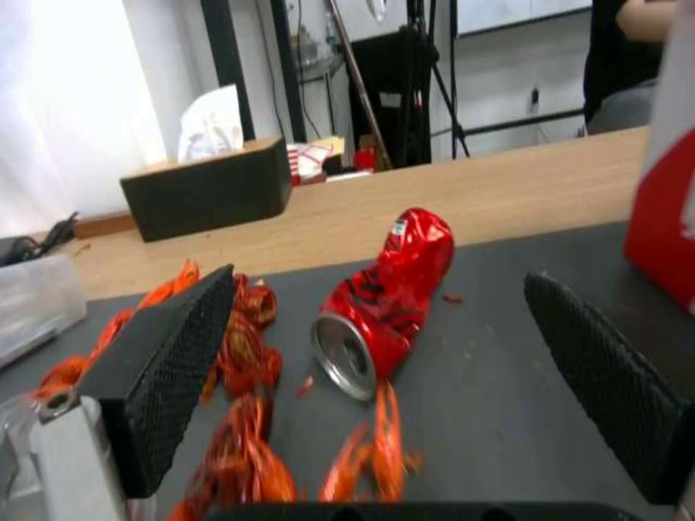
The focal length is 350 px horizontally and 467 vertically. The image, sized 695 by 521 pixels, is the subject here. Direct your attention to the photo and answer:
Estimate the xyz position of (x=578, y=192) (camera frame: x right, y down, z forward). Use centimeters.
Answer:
(27.0, -6.3, 41.8)

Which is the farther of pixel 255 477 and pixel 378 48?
pixel 378 48

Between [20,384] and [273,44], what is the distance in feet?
3.217

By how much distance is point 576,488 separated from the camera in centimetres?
17.7

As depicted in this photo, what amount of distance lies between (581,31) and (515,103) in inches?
18.47

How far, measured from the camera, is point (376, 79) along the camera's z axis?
7.898ft

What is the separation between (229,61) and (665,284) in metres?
0.701

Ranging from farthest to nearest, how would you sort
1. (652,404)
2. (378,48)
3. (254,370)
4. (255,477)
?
(378,48), (254,370), (255,477), (652,404)

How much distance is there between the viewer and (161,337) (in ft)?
0.273

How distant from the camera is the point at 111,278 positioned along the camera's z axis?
44.4cm

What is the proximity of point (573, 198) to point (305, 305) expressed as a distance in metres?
0.323

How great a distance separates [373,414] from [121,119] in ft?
1.782

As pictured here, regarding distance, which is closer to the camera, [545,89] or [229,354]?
[229,354]

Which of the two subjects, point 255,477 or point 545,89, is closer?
point 255,477

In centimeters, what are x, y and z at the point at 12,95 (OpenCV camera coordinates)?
(-55.7, -20.6, 56.9)

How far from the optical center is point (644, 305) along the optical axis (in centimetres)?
26.4

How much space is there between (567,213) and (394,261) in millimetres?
239

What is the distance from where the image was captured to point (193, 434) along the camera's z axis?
0.236 m

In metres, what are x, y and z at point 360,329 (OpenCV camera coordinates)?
(0.005, 0.031, 0.211)

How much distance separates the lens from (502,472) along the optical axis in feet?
0.620

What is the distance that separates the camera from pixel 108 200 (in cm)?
60.1

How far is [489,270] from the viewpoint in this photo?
0.328m

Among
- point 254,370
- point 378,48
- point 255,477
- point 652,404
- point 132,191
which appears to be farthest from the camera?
point 378,48
